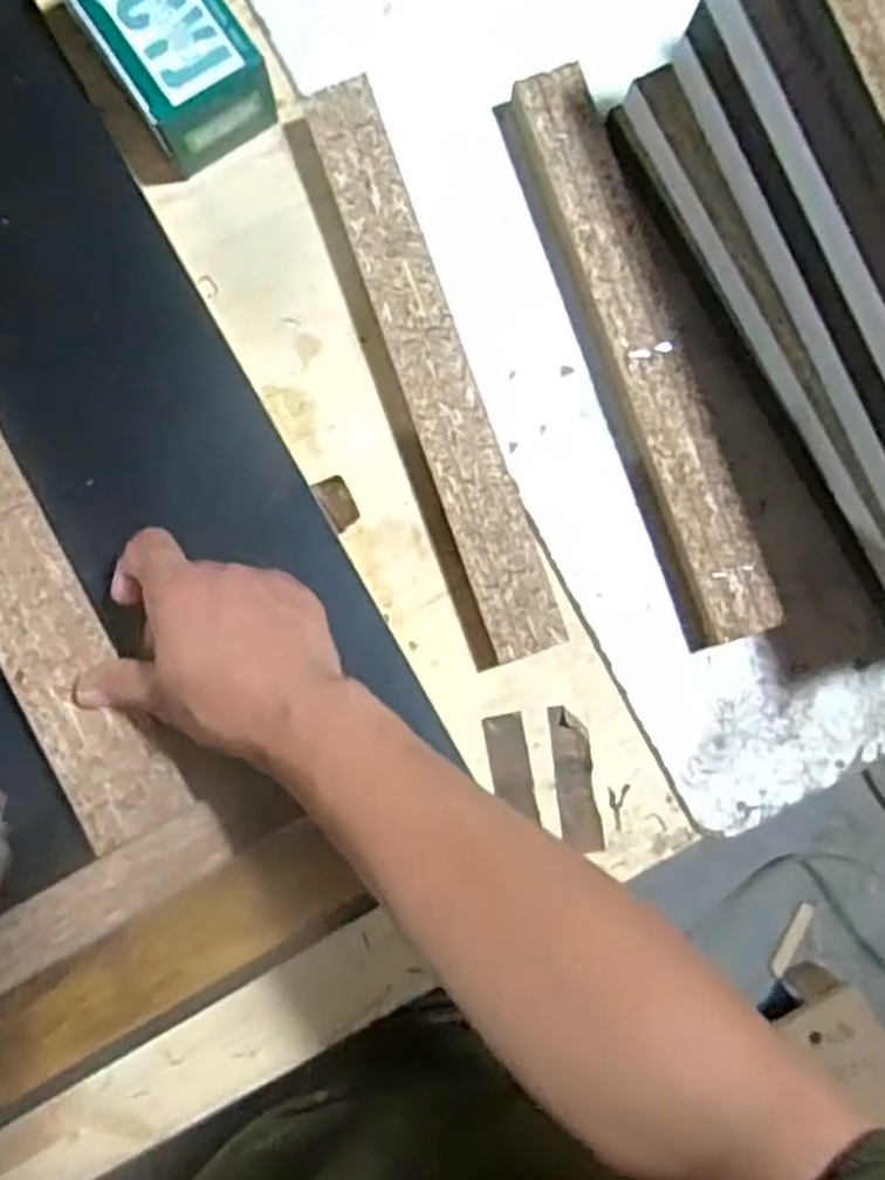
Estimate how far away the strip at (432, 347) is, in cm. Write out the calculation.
Endpoints: (325, 91), (523, 657)
Real span ≈ 31.0 cm
Span in the image = √((523 - 325)² + (657 - 91)²) = 600 px
Focal length ≈ 840 px
Distance = focal length · real span / span in the image = 840 · 31.0 / 600 = 43.4 cm
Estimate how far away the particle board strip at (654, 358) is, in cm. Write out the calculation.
Endpoints: (536, 73), (740, 639)
Real span ≈ 31.1 cm
Span in the image = √((740 - 536)² + (639 - 73)²) = 602 px
Distance = focal length · real span / span in the image = 840 · 31.1 / 602 = 43.4 cm
